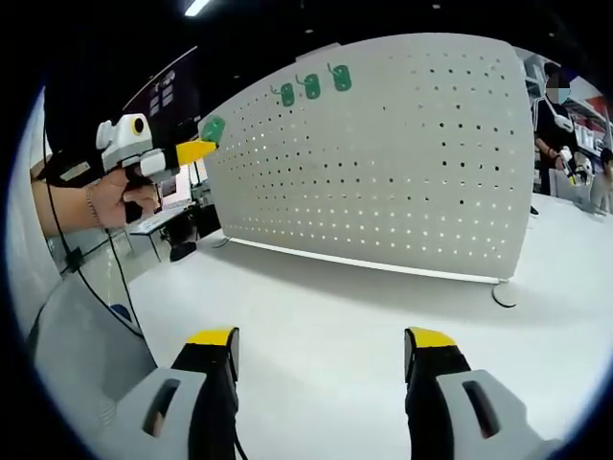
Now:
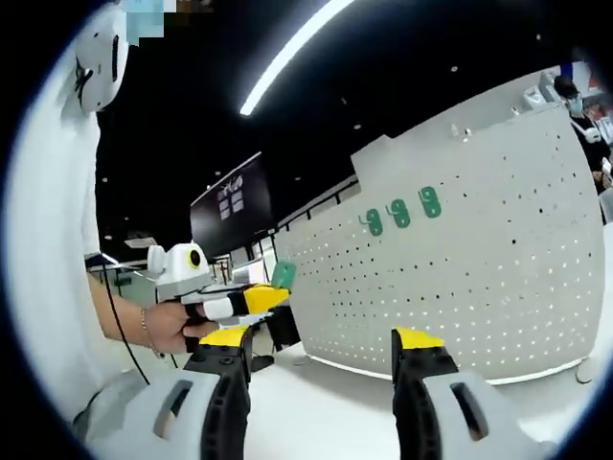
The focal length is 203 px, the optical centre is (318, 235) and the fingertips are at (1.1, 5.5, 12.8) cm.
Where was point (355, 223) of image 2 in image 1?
[270, 96]
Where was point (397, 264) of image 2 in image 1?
[306, 133]
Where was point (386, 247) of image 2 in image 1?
[297, 118]
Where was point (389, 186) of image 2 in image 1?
[306, 65]
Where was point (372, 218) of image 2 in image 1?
[285, 91]
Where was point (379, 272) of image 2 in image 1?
[289, 141]
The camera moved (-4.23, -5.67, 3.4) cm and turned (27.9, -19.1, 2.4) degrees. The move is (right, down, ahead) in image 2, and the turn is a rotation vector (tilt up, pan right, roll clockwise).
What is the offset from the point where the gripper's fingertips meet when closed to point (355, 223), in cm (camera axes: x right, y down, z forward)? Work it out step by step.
Match in image 1: (270, 96)
Lens distortion: too large to triangulate
Estimated depth ≈ 36.0 cm
Right of the camera ≈ 6.8 cm
Down from the camera ≈ -2.1 cm
Offset = (right, down, depth) - fingertips = (6.8, -2.1, 36.0) - (1.1, 5.5, 12.8) = (5.7, -7.6, 23.2) cm
Would the fingertips close on that exact spot? no
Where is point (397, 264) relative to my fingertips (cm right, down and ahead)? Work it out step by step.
Match in image 1: (306, 133)
Lens distortion: too large to triangulate
Estimated depth ≈ 30.3 cm
Right of the camera ≈ 12.7 cm
Down from the camera ≈ 4.7 cm
Offset = (right, down, depth) - fingertips = (12.7, 4.7, 30.3) - (1.1, 5.5, 12.8) = (11.6, -0.8, 17.5) cm
Would the fingertips close on that exact spot? no
